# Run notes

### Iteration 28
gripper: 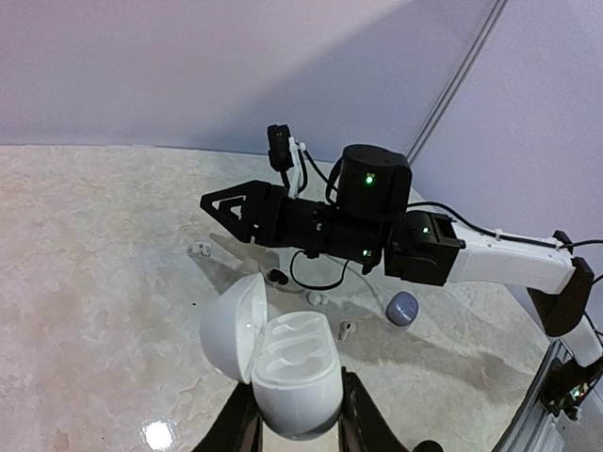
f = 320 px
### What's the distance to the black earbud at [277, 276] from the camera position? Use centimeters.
42.8

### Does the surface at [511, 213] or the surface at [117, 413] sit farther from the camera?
surface at [511, 213]

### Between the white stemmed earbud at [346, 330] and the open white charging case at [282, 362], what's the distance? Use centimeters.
35.1


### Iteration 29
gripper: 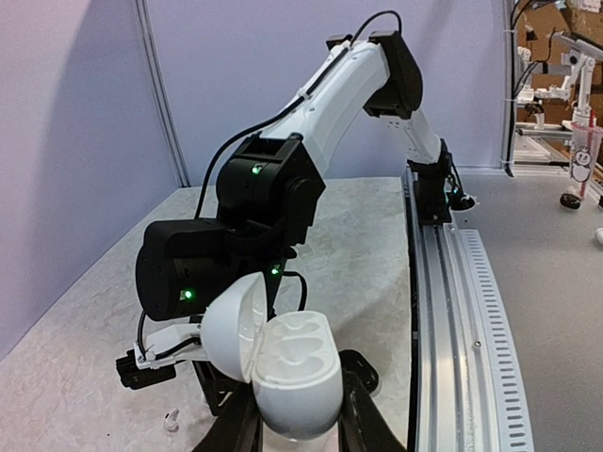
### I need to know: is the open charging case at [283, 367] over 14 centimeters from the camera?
nope

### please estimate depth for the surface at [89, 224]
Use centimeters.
68.7

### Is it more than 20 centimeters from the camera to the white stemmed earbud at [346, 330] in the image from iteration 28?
yep

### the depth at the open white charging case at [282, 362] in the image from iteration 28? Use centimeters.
7.6


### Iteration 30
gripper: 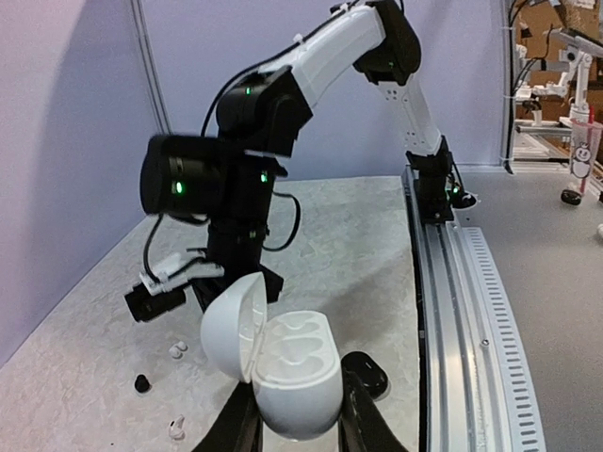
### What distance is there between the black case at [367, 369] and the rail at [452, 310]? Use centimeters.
16.0

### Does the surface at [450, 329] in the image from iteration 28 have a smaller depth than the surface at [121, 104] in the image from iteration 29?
yep

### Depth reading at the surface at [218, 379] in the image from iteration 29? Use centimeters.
24.6

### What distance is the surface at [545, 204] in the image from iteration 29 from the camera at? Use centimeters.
58.9

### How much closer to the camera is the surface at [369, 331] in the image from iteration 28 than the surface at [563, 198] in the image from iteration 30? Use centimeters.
14.7

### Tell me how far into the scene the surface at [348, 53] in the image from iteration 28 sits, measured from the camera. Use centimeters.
63.5

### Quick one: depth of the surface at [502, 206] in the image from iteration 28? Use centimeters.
77.9

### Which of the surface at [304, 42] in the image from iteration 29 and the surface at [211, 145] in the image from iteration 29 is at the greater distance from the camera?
surface at [211, 145] in the image from iteration 29

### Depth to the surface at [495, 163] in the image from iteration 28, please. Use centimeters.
79.3

